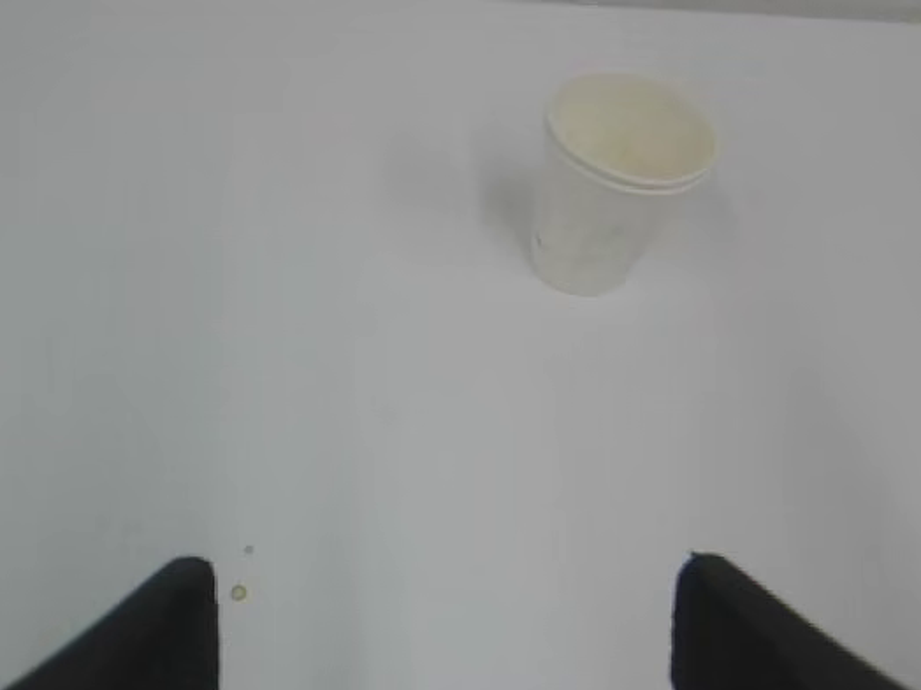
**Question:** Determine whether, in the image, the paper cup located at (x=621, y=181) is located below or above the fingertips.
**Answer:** The paper cup located at (x=621, y=181) appears above the fingertips in the image.

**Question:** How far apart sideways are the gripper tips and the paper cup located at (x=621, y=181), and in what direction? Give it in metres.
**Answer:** Maybe 0.076m to the right.

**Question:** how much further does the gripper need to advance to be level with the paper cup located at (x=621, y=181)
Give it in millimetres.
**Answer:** Around 269mm forward.

